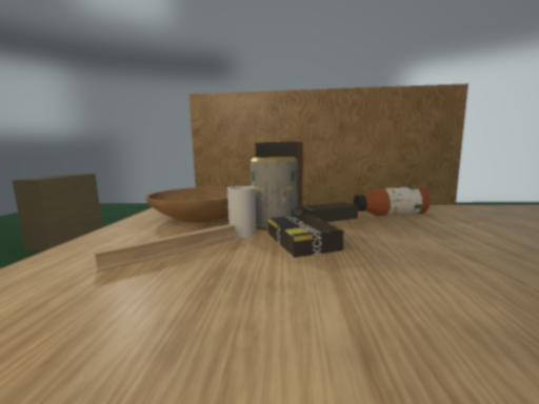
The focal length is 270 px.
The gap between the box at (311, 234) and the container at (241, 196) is 20 mm.
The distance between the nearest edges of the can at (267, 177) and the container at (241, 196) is 9 mm.
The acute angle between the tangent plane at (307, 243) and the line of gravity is 0 degrees.
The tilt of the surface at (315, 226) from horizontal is 0 degrees.
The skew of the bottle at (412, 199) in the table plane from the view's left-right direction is 7 degrees.
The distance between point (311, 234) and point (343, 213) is 178 mm.
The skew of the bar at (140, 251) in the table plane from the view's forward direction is 52 degrees.
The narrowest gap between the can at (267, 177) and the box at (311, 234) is 11 mm.
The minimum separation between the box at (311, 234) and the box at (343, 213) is 38 mm.
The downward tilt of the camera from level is 10 degrees.
